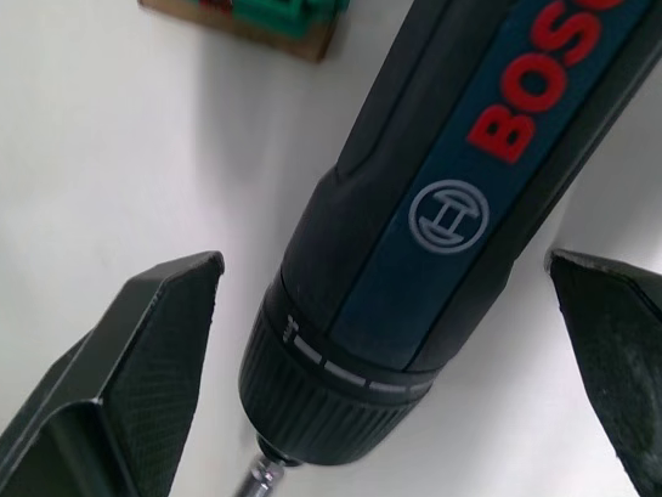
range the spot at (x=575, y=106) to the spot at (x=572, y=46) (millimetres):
8
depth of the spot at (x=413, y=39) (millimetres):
70
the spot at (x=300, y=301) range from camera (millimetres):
89
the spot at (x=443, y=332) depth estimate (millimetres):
87
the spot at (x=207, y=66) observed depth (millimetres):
113
